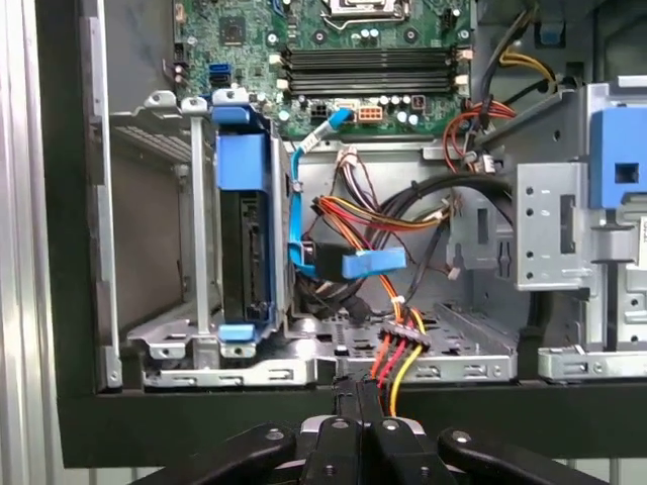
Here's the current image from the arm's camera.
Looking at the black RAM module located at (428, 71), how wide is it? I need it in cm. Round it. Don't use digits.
Four centimetres.
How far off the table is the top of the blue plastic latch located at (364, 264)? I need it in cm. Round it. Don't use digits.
Four centimetres.
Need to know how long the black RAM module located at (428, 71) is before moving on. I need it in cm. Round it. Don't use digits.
Fourteen centimetres.
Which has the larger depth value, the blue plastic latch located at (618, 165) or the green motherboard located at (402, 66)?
The green motherboard.
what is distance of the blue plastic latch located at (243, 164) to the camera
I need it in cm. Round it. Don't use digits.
Nineteen centimetres.
